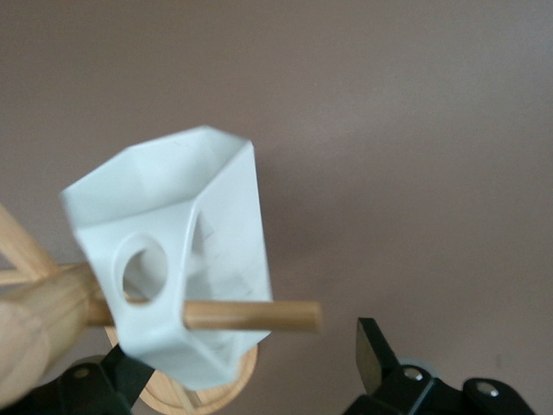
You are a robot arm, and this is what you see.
> How far does the surface at (510, 175) lie from the point of view of this shot? Round it. Write numbers in words.
forty-nine centimetres
> Which is farther away in this picture, the peg located at (259, 316) or the cup located at (229, 259)?
the cup
> How far is the cup located at (229, 259) located from the peg located at (259, 316)? Round it. Write numbers in words.
four centimetres
> How far do you reckon the surface at (167, 121) is from the surface at (174, 171)? Round it. Write numbers in words.
twenty-six centimetres
